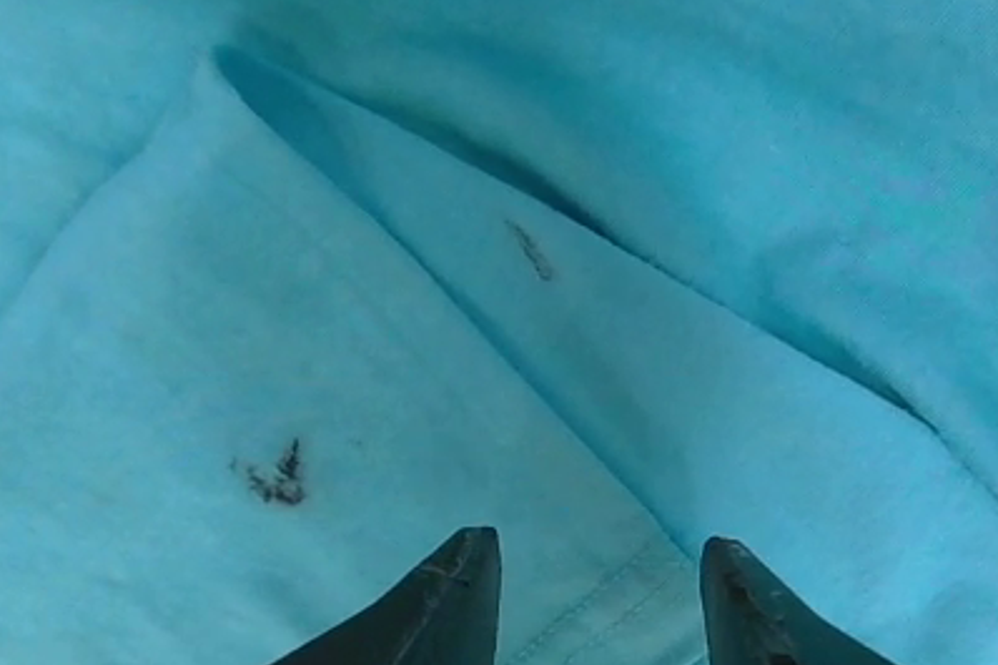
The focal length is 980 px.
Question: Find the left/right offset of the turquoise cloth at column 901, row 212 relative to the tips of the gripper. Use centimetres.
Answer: 4.7 cm to the right

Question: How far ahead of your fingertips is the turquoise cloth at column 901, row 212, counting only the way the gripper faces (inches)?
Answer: 1.8 in

